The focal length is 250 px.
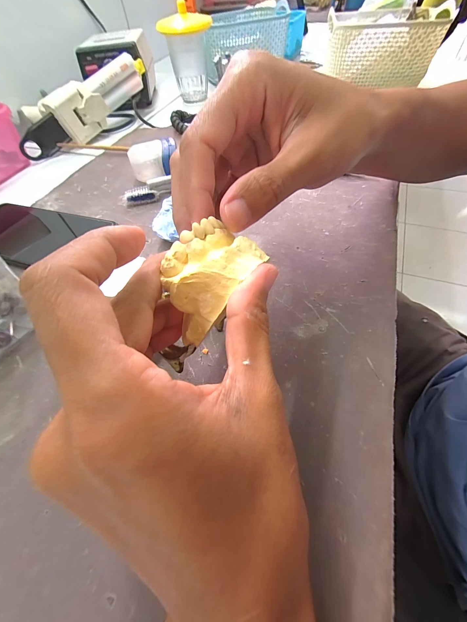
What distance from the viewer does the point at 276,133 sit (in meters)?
0.128

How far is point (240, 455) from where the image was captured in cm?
7.3

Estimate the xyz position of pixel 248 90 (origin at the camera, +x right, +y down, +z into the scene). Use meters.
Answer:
(0.007, -0.100, 0.114)

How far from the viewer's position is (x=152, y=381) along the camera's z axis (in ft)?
0.209

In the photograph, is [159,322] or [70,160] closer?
[159,322]

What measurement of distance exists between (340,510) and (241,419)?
0.089 metres

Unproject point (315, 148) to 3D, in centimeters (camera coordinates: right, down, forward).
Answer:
(3.9, -7.8, 12.0)

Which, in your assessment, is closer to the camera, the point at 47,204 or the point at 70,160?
the point at 47,204

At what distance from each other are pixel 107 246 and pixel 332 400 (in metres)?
0.145

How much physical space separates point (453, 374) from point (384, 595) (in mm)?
399

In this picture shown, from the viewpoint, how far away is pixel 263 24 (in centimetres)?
44.3

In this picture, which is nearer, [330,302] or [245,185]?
[245,185]

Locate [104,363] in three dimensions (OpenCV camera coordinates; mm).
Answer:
(-31, 13, 60)

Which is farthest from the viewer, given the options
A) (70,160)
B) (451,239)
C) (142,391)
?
(451,239)

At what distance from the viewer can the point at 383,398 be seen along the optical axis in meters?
0.148

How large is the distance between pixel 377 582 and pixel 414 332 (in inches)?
17.84

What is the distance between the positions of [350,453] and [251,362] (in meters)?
0.090

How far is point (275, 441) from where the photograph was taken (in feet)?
0.278

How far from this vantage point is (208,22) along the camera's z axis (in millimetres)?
384

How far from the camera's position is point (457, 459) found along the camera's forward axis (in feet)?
0.955

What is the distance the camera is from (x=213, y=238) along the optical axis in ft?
0.382

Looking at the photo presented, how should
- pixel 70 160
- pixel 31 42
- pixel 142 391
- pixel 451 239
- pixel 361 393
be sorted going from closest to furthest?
pixel 142 391, pixel 361 393, pixel 70 160, pixel 31 42, pixel 451 239

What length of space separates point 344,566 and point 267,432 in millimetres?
87
